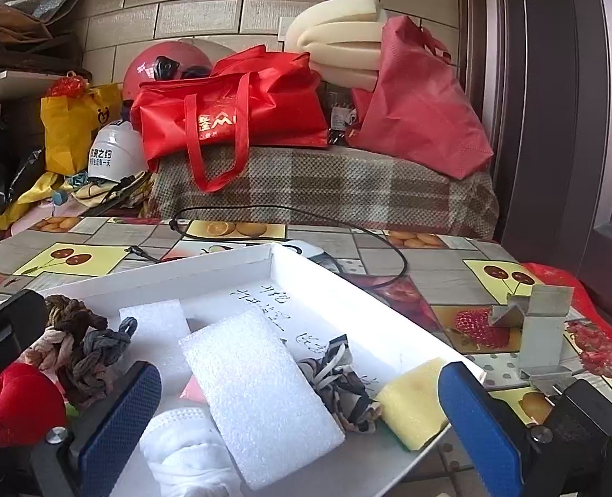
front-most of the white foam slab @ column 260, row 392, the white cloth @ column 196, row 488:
The white cloth
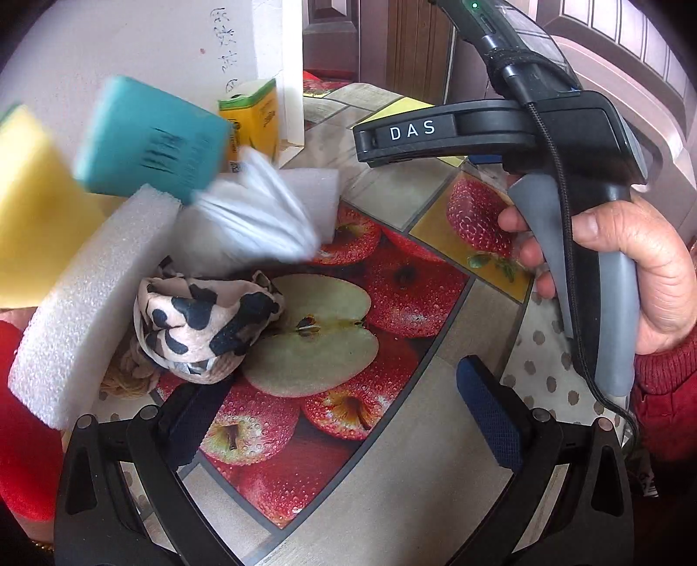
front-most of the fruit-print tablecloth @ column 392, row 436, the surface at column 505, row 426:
The surface at column 505, row 426
